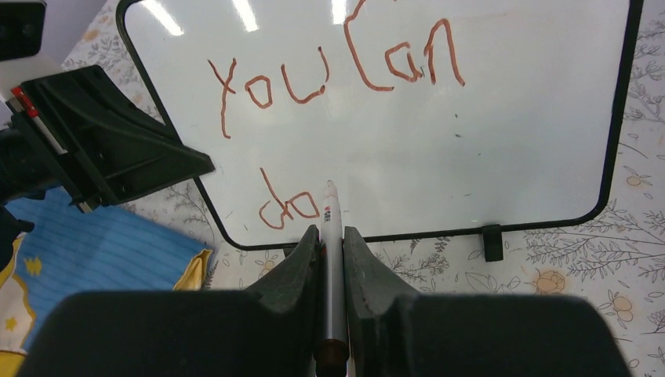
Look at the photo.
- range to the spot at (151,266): 333 mm
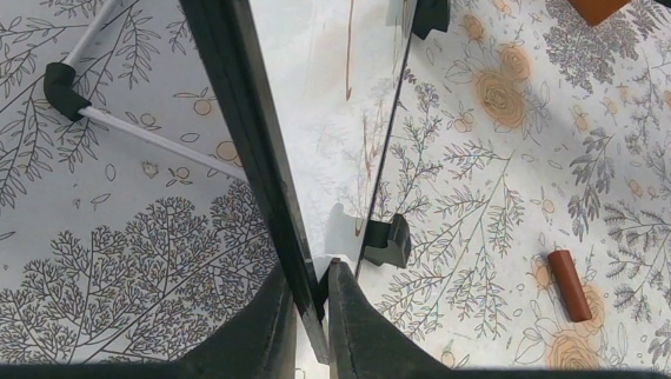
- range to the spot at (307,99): 98 mm
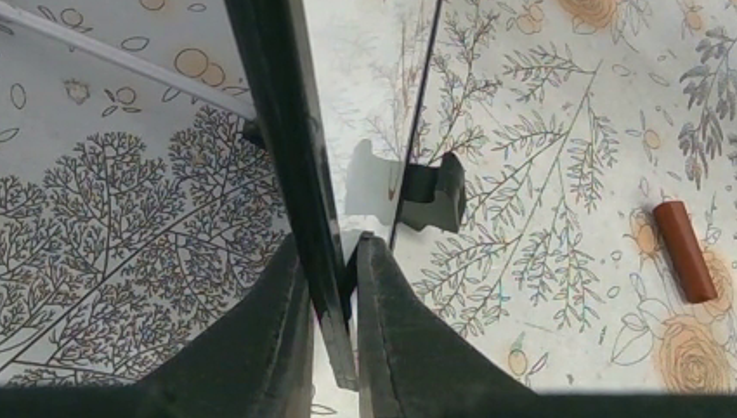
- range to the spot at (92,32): 216 mm
